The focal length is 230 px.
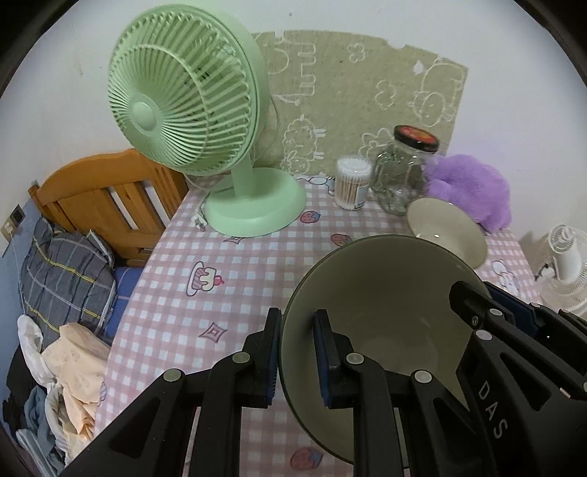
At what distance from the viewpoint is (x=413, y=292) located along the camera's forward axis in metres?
0.13

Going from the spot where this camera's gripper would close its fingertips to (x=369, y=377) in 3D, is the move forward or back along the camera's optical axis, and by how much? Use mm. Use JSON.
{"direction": "back", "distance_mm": 65}

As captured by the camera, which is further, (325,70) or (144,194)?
(144,194)

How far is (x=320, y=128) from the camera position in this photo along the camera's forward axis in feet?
1.13

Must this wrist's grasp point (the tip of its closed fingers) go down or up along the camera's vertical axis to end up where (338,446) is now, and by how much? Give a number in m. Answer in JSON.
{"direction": "down", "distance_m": 0.050}

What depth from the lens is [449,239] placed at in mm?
267

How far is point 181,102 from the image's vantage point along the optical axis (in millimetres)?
131

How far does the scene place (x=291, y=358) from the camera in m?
0.10

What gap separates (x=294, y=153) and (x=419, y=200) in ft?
0.78

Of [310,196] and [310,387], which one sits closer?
[310,387]

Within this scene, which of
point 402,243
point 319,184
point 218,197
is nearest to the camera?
point 402,243

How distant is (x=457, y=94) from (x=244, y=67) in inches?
14.22

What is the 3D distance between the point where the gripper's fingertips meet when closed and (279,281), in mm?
145

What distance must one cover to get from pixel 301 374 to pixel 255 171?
1.215 feet

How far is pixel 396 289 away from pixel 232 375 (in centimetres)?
11.2

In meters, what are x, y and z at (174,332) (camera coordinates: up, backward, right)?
(-0.090, -0.230, -0.144)

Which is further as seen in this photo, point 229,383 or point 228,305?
point 228,305

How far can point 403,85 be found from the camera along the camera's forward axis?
0.25 m

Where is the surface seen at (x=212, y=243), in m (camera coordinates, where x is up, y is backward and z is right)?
(0.020, -0.314, -0.122)

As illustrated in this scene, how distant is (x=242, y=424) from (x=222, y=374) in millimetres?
165

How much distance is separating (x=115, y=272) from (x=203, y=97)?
786 millimetres

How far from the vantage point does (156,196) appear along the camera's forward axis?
1.602 feet

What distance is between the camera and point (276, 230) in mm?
324

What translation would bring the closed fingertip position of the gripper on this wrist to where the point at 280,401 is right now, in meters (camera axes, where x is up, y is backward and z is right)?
(-0.107, -0.057, -0.015)

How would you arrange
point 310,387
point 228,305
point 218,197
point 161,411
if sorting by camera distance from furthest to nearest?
point 218,197 > point 228,305 > point 310,387 > point 161,411

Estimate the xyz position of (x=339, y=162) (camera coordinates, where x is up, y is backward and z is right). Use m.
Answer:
(0.141, -0.314, 0.066)

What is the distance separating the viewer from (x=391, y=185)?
306 mm
